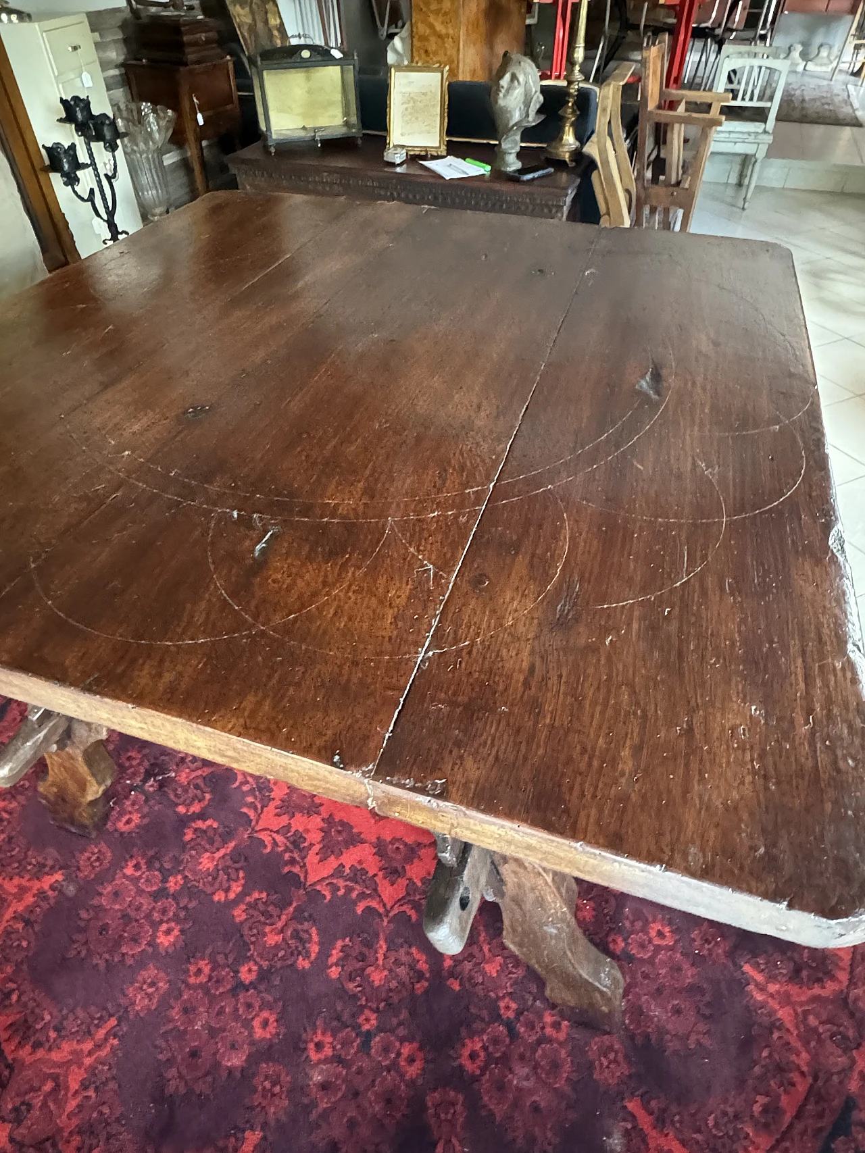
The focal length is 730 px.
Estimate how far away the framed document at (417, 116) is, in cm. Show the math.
Edge pixels: (419, 65), (415, 155)
Real size ≈ 35.0 cm
Size in the image = √((419 − 415)² + (155 − 65)²) = 90 px
Depth = focal length × real size / size in the image = 730 × 35.0 / 90 = 283.9 cm
